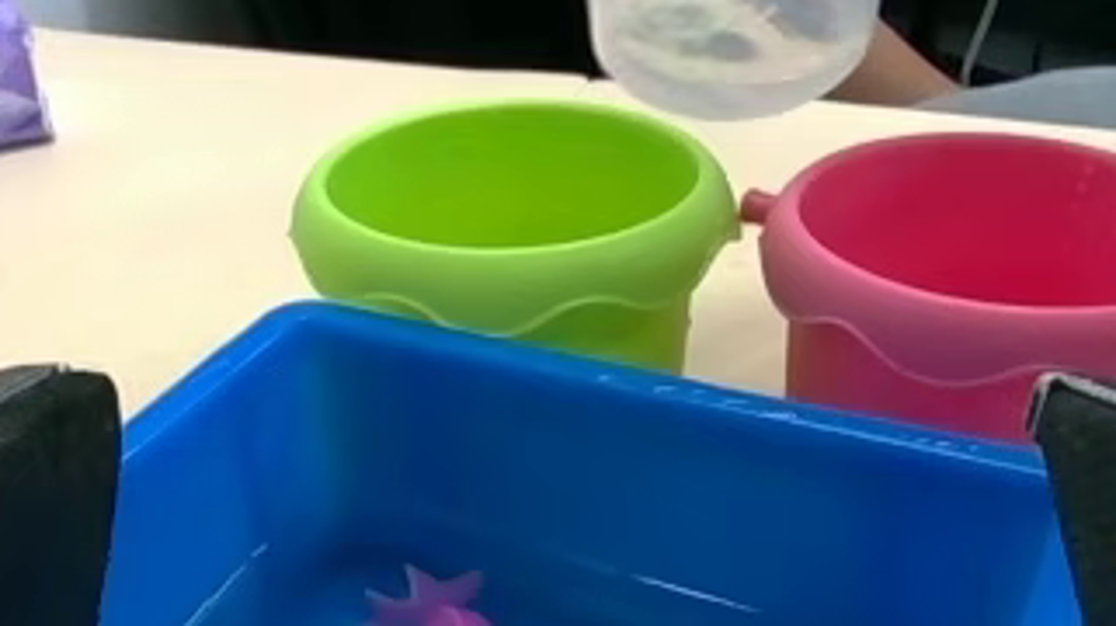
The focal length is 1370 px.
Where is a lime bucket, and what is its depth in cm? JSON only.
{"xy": [554, 175], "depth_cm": 41.9}
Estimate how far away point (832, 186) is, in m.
0.374
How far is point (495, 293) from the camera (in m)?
0.334
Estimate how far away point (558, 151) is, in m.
0.418
